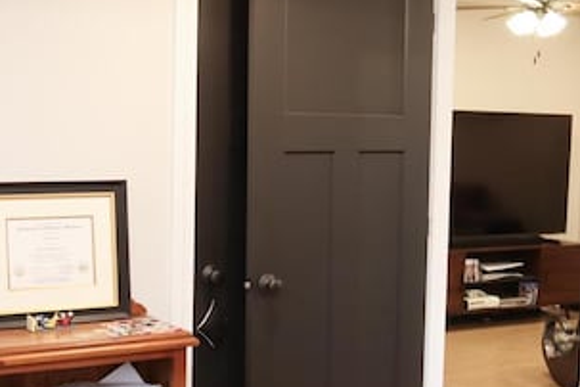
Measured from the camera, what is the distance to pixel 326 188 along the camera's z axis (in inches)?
130

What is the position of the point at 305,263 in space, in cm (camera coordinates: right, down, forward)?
(5, 24, 326)

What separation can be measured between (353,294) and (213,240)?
53 centimetres

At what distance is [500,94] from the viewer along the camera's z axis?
7.61 m

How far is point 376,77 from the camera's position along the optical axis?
338 centimetres

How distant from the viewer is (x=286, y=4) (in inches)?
124

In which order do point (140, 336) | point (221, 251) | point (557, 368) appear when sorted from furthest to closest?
point (557, 368)
point (221, 251)
point (140, 336)

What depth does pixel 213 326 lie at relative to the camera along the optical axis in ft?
10.8

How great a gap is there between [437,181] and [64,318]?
4.96 feet

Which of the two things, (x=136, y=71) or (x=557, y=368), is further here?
(x=557, y=368)

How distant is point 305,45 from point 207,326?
3.29 feet

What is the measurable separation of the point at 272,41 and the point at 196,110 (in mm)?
336

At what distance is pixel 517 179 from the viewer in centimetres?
745

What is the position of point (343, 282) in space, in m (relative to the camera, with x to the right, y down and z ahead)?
(0.18, 0.31, 3.36)

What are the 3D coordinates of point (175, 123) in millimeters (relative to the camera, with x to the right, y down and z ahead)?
(-377, -229, 3136)

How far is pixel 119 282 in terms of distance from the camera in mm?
2986

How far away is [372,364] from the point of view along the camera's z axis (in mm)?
3464

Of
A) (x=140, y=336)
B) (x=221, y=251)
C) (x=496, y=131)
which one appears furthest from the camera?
(x=496, y=131)

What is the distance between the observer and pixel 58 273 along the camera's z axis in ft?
9.45

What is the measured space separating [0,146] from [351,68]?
1214 millimetres

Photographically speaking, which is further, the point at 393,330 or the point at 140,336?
the point at 393,330

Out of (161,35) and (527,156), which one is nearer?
(161,35)

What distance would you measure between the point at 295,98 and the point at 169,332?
89 centimetres
